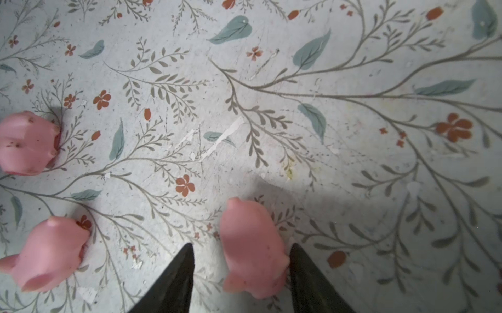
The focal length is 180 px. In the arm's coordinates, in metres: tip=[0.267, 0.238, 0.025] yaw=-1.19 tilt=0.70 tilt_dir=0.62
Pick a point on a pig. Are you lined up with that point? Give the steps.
Pig: pixel (252, 244)
Spot straight below the gripper: (239, 252)
Gap right in the picture ≈ 0.008 m
Gap up in the picture ≈ 0.006 m
Picture right, in the arm's axes = (cos(yaw), sin(yaw)) = (cos(-1.19), sin(-1.19)) = (0.372, -0.928)
Picture up, in the arm's axes = (-sin(yaw), cos(yaw)) = (0.928, 0.372)
Move = gap right · picture right + gap up · picture up = 0.008 · (0.372, -0.928) + 0.006 · (0.928, 0.372) = (0.009, -0.005) m
New position = tip + move = (0.267, 0.238) + (0.009, -0.005) = (0.276, 0.233) m
Length of the move = √(0.009² + (-0.005)²) = 0.010 m
Lined up (within 0.02 m)? 0.010 < 0.02, so yes
